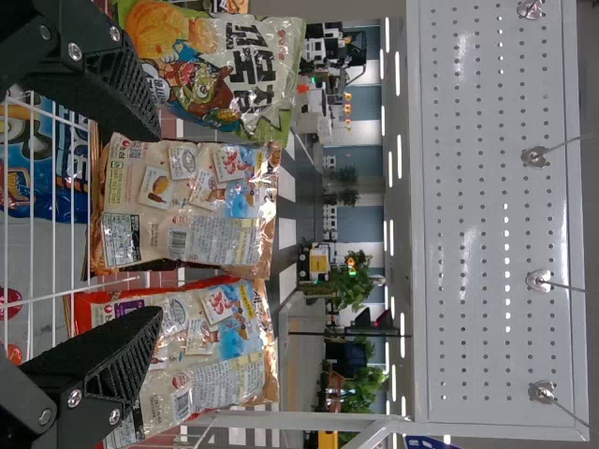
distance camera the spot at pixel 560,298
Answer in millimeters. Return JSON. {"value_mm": 421}
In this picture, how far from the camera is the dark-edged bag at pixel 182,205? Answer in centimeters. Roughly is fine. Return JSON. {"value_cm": 40}
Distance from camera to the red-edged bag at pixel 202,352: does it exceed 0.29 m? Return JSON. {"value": true}
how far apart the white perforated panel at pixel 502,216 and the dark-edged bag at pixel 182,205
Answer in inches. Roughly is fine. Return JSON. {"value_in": 14}
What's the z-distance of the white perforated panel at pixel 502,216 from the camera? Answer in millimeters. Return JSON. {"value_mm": 430}
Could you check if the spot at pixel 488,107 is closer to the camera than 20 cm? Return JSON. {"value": false}
